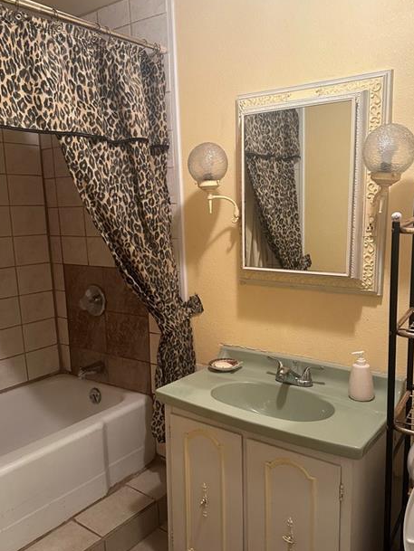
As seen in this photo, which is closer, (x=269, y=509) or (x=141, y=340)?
(x=269, y=509)

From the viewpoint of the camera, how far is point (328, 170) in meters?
1.78

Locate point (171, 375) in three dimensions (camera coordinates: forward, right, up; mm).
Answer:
(2201, -161, -458)

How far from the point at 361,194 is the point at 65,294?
182 cm

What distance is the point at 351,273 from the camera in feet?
5.79

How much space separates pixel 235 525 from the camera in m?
1.70

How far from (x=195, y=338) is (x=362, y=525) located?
1.06 meters

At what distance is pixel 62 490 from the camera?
6.80ft

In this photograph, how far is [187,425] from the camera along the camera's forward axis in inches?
70.7

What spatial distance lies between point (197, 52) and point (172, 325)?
45.6 inches

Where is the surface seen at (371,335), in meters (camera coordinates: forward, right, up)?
(1.78, 0.60, -0.22)

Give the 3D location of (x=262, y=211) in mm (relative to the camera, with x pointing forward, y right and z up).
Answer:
(1989, 223, 259)

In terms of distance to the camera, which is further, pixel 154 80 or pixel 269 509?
pixel 154 80

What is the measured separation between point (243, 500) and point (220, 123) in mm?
1468

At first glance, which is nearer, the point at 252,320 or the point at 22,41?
the point at 22,41

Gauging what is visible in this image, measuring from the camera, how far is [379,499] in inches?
63.3

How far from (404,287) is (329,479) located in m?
0.69

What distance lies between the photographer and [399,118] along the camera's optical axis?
1638 mm

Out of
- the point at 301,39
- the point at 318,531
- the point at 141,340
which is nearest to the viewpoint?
the point at 318,531

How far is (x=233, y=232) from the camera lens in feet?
6.85

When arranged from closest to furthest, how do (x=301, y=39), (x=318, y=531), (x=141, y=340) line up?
1. (x=318, y=531)
2. (x=301, y=39)
3. (x=141, y=340)

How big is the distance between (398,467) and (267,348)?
66 centimetres

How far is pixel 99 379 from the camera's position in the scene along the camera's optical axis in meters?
2.75
